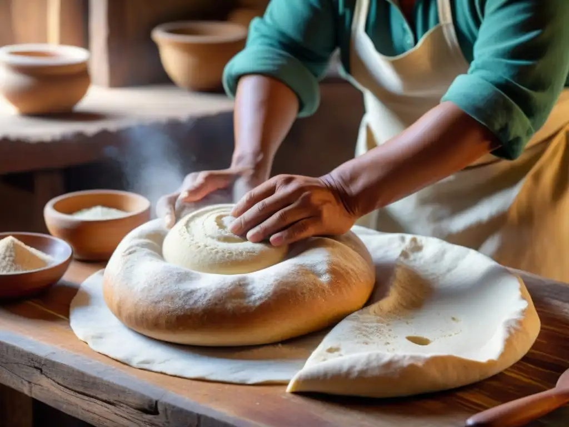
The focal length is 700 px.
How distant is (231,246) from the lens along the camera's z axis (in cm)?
121

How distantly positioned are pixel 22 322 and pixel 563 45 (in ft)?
3.52

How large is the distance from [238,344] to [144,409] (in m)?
0.20

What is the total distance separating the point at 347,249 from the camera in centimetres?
124

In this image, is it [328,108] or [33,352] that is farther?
[328,108]

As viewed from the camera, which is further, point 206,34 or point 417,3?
point 206,34

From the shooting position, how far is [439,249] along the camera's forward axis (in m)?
1.41

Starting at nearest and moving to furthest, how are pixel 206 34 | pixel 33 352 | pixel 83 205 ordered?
pixel 33 352 → pixel 83 205 → pixel 206 34

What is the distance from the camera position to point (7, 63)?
2.09 metres

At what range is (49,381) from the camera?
1.06 m

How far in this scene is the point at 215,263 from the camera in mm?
1185

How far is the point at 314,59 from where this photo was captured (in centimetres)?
174

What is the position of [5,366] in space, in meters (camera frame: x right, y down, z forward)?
(-0.44, 0.24, 1.11)

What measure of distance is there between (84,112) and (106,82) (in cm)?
37

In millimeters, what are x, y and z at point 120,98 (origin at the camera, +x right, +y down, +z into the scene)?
(-577, -407, 2484)

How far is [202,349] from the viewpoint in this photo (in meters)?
1.11

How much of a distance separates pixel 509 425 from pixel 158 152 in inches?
63.0

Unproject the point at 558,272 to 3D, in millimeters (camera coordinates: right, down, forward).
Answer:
(678, 146, 1742)

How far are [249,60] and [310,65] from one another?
0.53 feet

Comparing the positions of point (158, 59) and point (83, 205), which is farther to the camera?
point (158, 59)

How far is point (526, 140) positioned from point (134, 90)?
1.66 m

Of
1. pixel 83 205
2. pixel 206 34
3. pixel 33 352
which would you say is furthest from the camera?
pixel 206 34

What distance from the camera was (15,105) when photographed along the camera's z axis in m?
2.14
